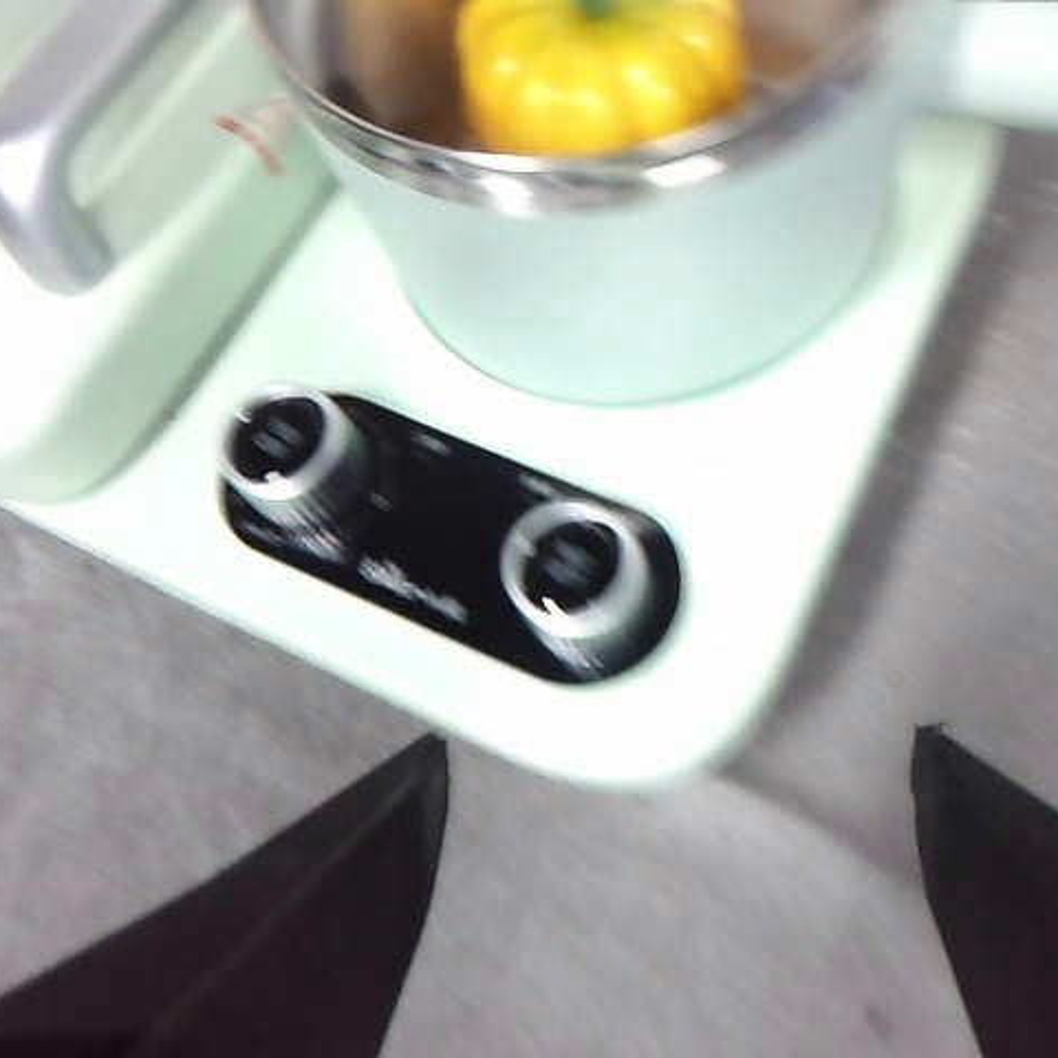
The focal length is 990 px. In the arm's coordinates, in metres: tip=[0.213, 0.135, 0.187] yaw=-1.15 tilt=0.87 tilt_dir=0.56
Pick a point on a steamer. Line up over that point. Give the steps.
Steamer: at (638, 274)
Going straight down, the gripper lands at: (772, 924)
Offset right in the image ≈ -0.018 m
Offset up in the image ≈ 0.122 m
Image right, in the arm's axes = (cos(yaw), sin(yaw)) = (cos(-1.15), sin(-1.15)) = (0.408, -0.913)
Image up, in the arm's axes = (-sin(yaw), cos(yaw)) = (0.913, 0.408)
Move = offset right · image right + offset up · image up = -0.018 · (0.408, -0.913) + 0.122 · (0.913, 0.408) = (0.104, 0.066) m
Target = tip + move = (0.213, 0.135) + (0.104, 0.066) = (0.317, 0.201) m
Distance to move = √(0.104² + 0.066²) = 0.123 m
Already lined up (within 0.02 m)? 0.123 ≥ 0.02, so no
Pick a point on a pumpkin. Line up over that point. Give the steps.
Pumpkin: at (596, 67)
Going straight down, the gripper lands at: (772, 924)
Offset right in the image ≈ -0.031 m
Offset up in the image ≈ 0.193 m
Image right, in the arm's axes = (cos(yaw), sin(yaw)) = (cos(-1.15), sin(-1.15)) = (0.408, -0.913)
Image up, in the arm's axes = (-sin(yaw), cos(yaw)) = (0.913, 0.408)
Move = offset right · image right + offset up · image up = -0.031 · (0.408, -0.913) + 0.193 · (0.913, 0.408) = (0.164, 0.107) m
Target = tip + move = (0.213, 0.135) + (0.164, 0.107) = (0.377, 0.242) m
Distance to move = √(0.164² + 0.107²) = 0.196 m
Already lined up (within 0.02 m)? 0.196 ≥ 0.02, so no
